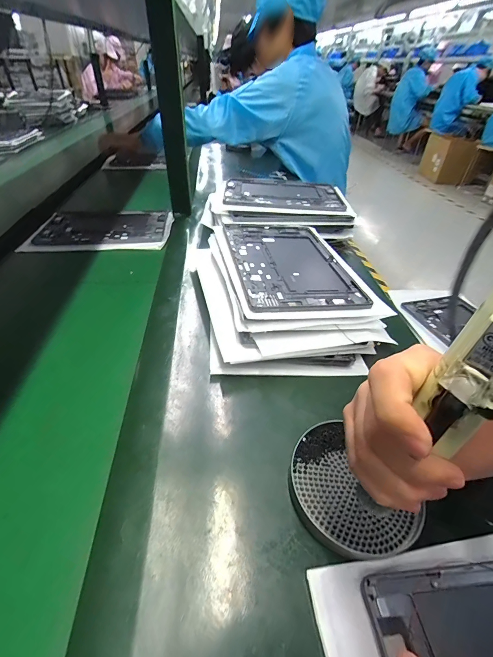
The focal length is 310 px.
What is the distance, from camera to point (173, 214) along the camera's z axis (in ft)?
2.351

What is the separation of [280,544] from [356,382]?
0.205 m

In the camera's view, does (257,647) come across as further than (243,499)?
No

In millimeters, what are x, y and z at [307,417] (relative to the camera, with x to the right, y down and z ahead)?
(68, 99, 344)

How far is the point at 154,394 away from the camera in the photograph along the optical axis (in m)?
0.347

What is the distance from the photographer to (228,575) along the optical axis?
0.762ft

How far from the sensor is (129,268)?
22.10 inches

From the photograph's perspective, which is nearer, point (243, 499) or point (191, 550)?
point (191, 550)

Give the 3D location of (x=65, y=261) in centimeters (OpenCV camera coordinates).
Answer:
(-39.8, -14.6, 68.2)

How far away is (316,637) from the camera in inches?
8.31

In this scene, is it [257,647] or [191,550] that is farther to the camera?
[191,550]

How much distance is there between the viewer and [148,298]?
0.487m

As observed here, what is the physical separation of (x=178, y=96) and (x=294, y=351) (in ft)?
1.702

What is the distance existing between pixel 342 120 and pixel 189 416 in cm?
105.2

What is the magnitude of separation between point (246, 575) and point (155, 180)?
113.0 centimetres

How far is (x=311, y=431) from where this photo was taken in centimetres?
31.1

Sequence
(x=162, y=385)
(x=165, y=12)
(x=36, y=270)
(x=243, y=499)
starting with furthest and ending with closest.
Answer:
(x=36, y=270) → (x=165, y=12) → (x=162, y=385) → (x=243, y=499)

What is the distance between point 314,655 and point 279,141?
1.116 metres

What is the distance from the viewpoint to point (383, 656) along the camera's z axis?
202 mm

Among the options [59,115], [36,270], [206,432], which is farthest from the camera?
[59,115]

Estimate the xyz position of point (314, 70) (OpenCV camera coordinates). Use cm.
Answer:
(19.7, -74.6, 89.6)

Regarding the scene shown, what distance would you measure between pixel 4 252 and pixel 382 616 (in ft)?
2.618

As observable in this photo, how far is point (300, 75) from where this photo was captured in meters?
0.890
